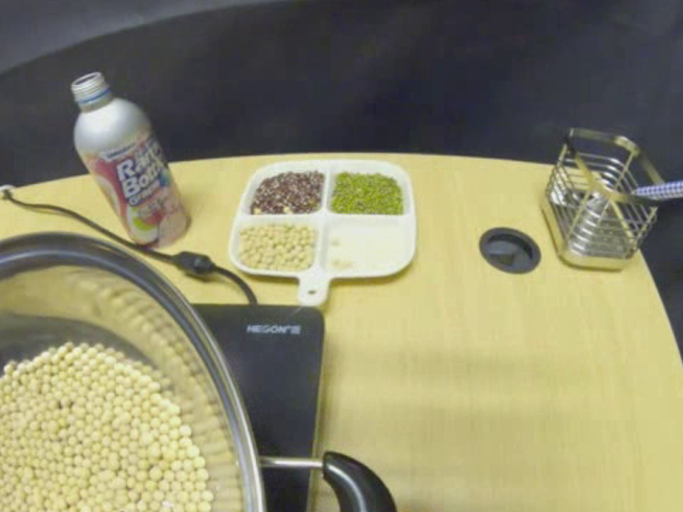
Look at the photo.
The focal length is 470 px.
If I'm looking through this camera, how far away is point x=613, y=348? Tell me briefly.

30.7 centimetres from the camera.

What distance separates point x=417, y=317 from the camera? Tell me briefly.

Depth: 33.8 centimetres.

What's the front-to-back distance from point x=75, y=467 to point x=301, y=330, relative to the camera? Answer in a sentence.

My estimate is 9.5 centimetres.

